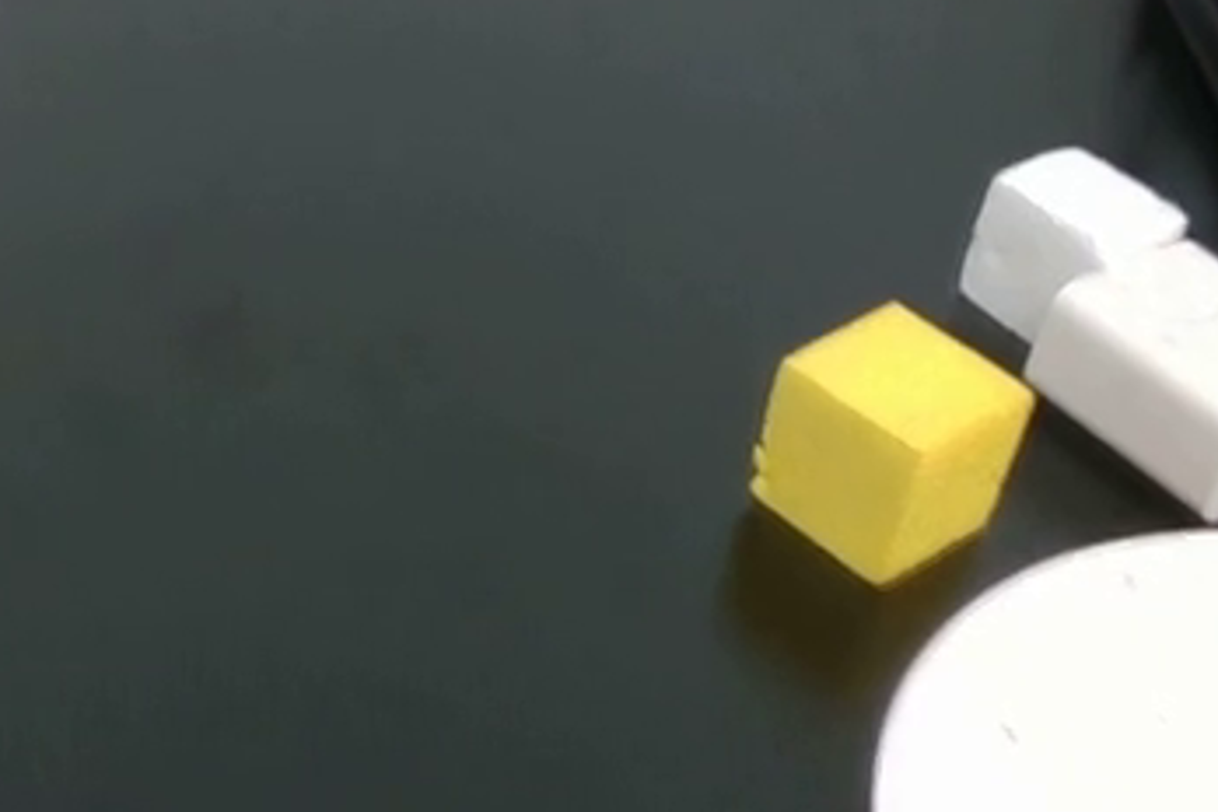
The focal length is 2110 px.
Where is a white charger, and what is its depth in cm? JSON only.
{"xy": [1167, 351], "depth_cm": 45.9}
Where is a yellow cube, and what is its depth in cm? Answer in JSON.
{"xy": [894, 428], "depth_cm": 41.9}
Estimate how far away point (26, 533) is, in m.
0.424
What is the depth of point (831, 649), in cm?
41.9
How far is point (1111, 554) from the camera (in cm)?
38.6
